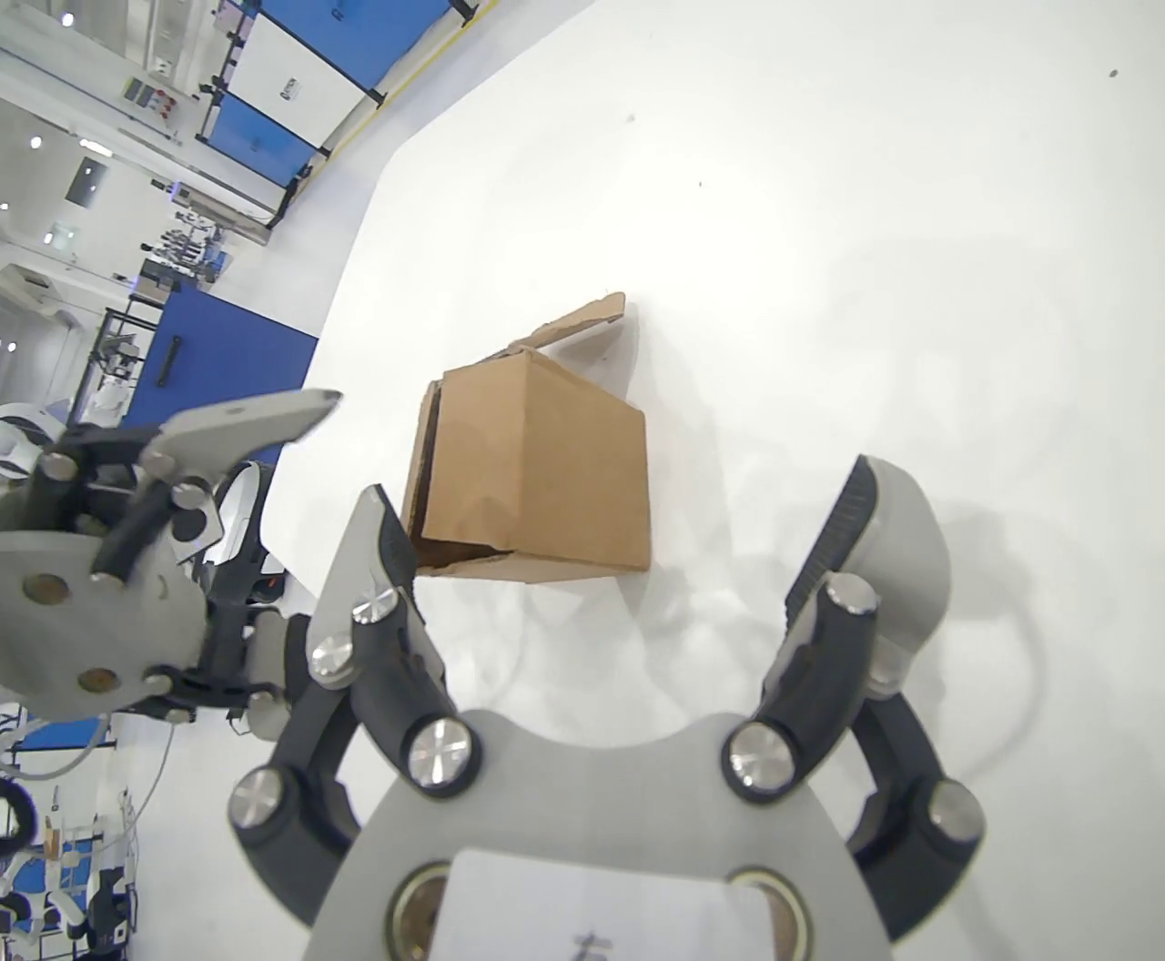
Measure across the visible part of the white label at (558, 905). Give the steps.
True size ≈ 3.4 cm
Edges: (441, 905), (766, 905)
Size in the image = 766 - 441 = 325 px
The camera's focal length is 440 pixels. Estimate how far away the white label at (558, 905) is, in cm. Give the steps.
Distance from the camera = focal length · true size / size in the image = 440 · 3.4 / 325 = 4.6 cm
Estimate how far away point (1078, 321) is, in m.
0.132
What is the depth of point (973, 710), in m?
0.124
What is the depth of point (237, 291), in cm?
455.1
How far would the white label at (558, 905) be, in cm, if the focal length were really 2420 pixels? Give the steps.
Distance from the camera = focal length · true size / size in the image = 2420 · 3.4 / 325 = 25.3 cm
